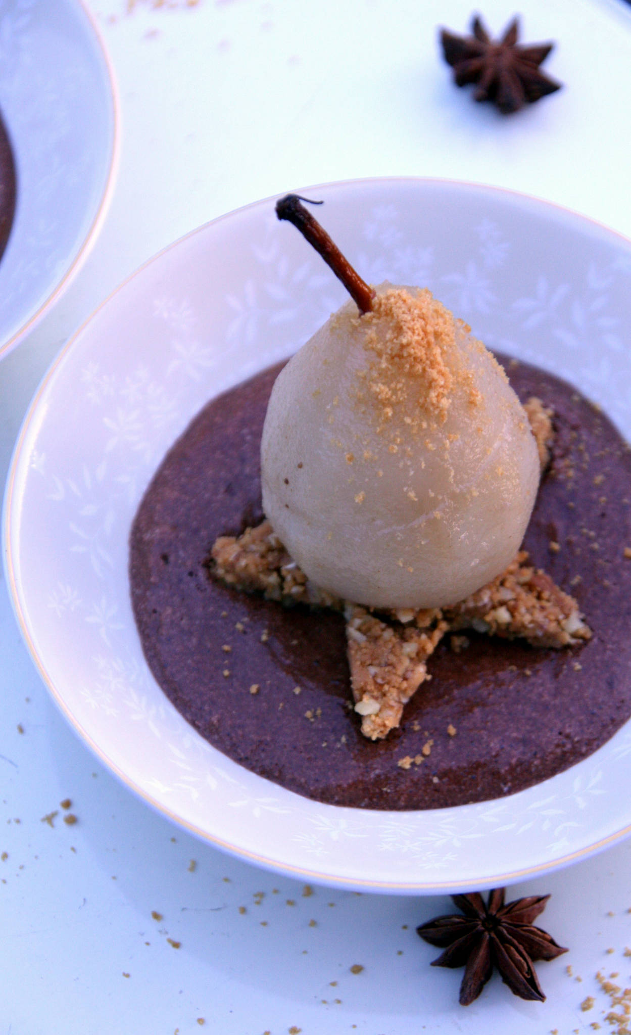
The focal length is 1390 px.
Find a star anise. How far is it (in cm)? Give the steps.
Location: (493, 942)
Edges: (416, 929), (566, 951)
Apparent size = √((566 − 416)² + (951 − 929)²) = 152 px
Real size ≈ 3.0 cm
Distance = focal length × real size ÷ apparent size = 1390 × 3.0 ÷ 152 = 27.4 cm
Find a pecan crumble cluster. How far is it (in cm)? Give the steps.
Location: (409, 629)
Edges: (214, 573), (580, 614)
Apparent size = √((580 − 214)² + (614 − 573)²) = 368 px
Real size ≈ 7.8 cm
Distance = focal length × real size ÷ apparent size = 1390 × 7.8 ÷ 368 = 29.5 cm
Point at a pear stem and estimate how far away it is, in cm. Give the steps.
Location: (326, 248)
Edges: (285, 197), (372, 308)
Apparent size = √((372 − 285)² + (308 − 197)²) = 141 px
Real size ≈ 2.4 cm
Distance = focal length × real size ÷ apparent size = 1390 × 2.4 ÷ 141 = 23.7 cm
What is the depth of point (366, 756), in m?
0.28
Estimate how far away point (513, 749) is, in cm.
28.3
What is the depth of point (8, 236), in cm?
34.8
